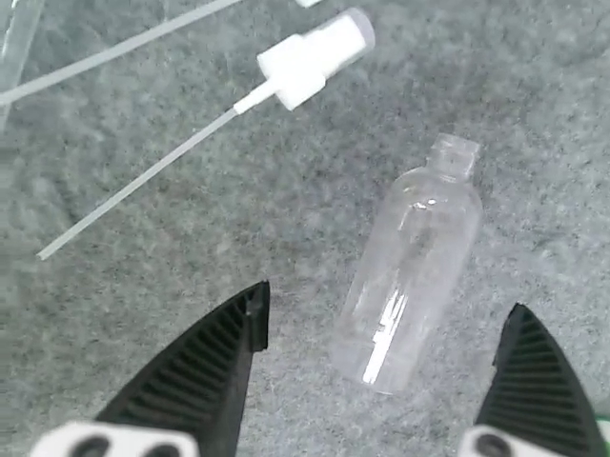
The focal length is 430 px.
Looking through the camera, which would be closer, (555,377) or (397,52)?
(555,377)

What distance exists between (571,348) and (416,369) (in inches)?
3.93

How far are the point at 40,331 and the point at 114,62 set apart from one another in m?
0.118

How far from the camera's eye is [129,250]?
18.4cm

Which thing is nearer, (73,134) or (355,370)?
(73,134)

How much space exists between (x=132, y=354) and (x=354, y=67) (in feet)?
0.533

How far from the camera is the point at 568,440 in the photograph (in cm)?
7.7

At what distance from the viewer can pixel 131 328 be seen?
19.5 cm

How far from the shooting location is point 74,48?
0.521 ft

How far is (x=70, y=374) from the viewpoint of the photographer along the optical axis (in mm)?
194

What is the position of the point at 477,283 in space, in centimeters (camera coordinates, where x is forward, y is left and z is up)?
(23.1, -8.7, -2.9)

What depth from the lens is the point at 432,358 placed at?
23.9 cm

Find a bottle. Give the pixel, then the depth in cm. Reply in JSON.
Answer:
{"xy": [412, 257], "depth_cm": 21.8}

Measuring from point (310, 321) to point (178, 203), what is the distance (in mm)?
86

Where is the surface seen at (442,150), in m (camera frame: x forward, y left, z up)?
(0.204, -0.061, 0.037)

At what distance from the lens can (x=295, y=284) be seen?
0.207 metres

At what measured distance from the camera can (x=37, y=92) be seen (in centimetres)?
16.0
